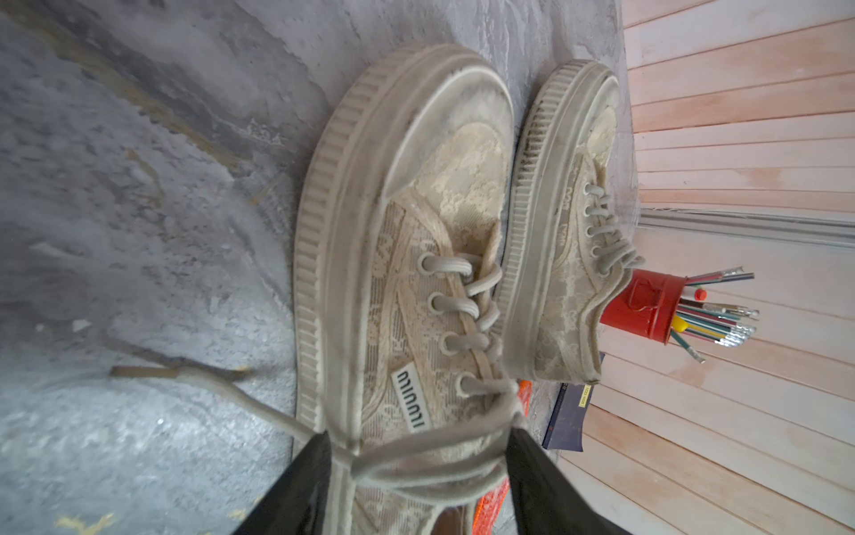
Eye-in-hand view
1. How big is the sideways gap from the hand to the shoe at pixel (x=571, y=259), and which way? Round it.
0.12 m right
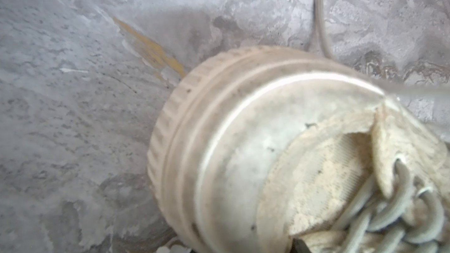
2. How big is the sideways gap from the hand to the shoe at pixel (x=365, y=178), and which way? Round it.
0.06 m right
